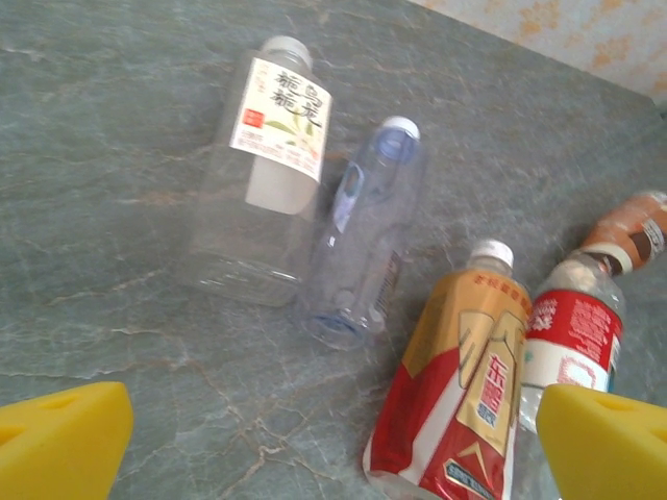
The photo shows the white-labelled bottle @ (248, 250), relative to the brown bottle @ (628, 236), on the left.
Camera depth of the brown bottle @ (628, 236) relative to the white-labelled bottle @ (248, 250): farther.
